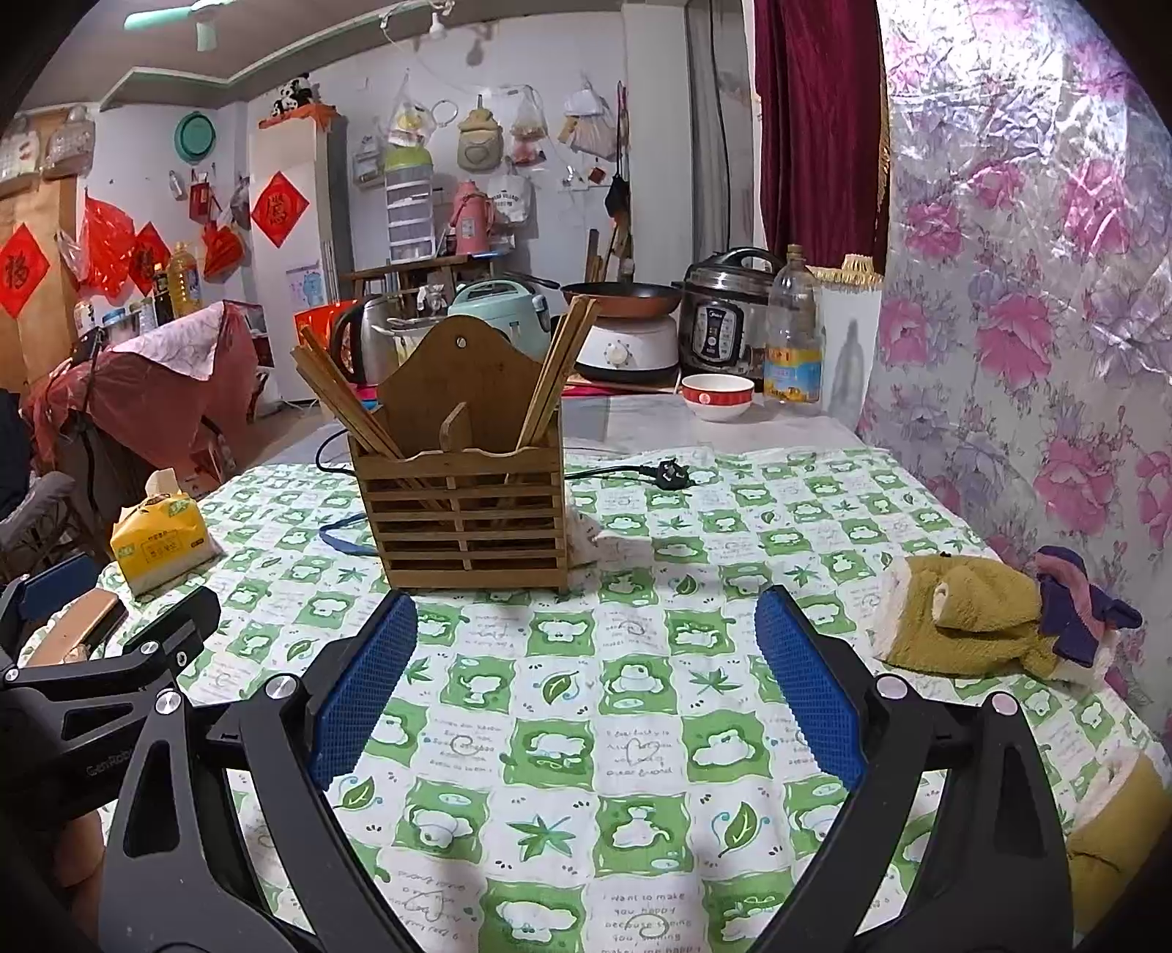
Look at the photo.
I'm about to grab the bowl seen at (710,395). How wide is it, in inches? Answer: About 4.3 inches across.
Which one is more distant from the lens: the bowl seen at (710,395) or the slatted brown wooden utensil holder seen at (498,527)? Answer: The bowl is the farther one.
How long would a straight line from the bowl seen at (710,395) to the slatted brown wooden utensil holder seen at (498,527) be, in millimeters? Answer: About 467 millimeters.
